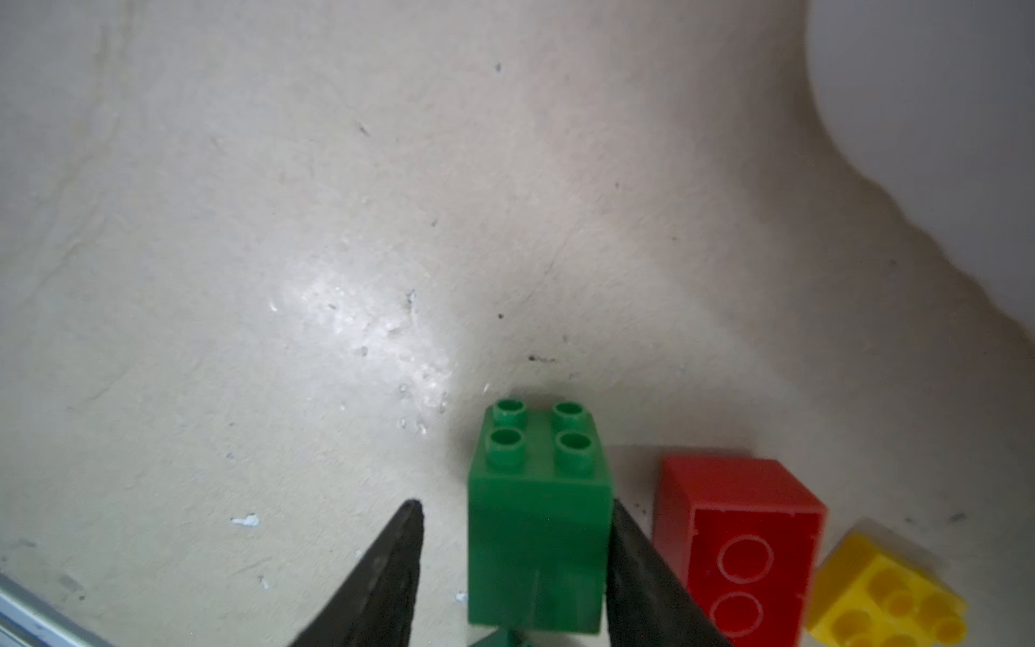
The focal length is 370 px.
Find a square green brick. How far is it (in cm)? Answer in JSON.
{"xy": [540, 488], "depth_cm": 7.8}
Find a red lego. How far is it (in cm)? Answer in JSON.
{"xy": [738, 517], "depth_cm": 9.2}
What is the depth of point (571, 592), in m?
0.081
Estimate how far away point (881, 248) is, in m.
0.097
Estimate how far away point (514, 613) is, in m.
0.083
